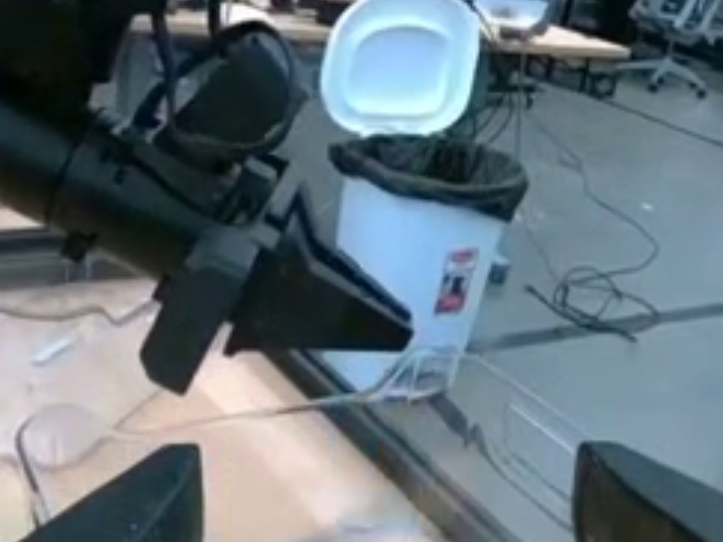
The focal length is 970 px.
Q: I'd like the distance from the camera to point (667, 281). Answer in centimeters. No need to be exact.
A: ~348 centimeters
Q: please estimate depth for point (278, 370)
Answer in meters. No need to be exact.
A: ~0.69 meters
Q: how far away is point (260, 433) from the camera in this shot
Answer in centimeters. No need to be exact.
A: ~61 centimeters
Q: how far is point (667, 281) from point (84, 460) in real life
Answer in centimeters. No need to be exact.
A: ~318 centimeters
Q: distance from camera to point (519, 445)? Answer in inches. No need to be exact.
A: ~20 inches
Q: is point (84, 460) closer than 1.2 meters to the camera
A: yes
